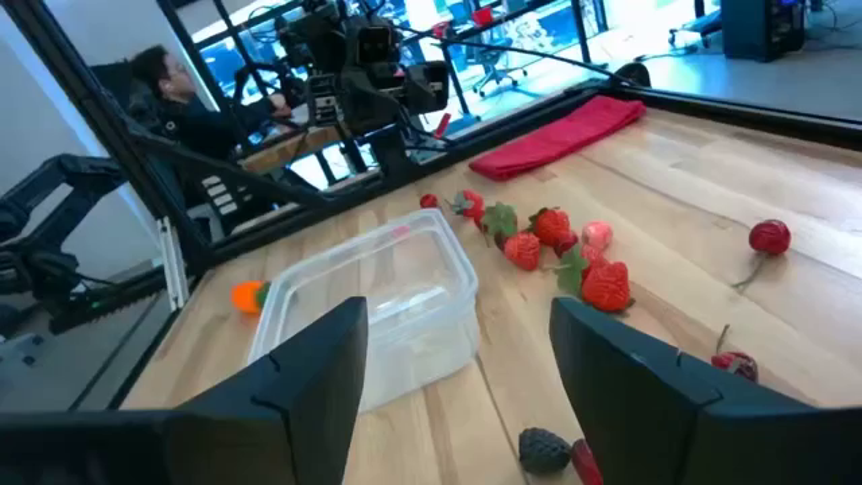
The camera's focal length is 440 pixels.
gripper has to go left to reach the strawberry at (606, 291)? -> Nope.
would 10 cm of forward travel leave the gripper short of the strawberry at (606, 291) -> Yep.
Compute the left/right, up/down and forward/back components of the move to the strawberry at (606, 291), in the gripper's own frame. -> 10.9 cm to the right, 8.2 cm down, 17.4 cm forward.
